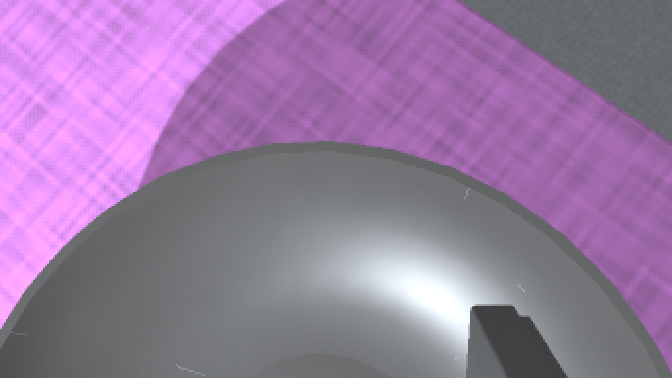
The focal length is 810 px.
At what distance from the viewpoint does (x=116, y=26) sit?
294mm

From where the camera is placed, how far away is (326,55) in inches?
11.29

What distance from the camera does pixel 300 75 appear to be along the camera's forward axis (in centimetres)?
28.6

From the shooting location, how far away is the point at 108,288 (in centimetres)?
24.5

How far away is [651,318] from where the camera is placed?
26.3cm

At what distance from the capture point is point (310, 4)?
0.291 m

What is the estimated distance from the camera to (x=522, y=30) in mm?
956
